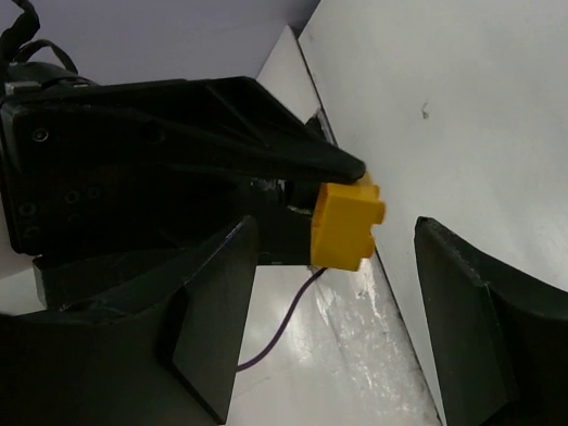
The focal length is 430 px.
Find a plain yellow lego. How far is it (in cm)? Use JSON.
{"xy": [346, 211], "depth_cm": 15.8}
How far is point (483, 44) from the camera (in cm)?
39.2
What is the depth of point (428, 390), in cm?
40.8
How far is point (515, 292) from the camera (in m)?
0.08
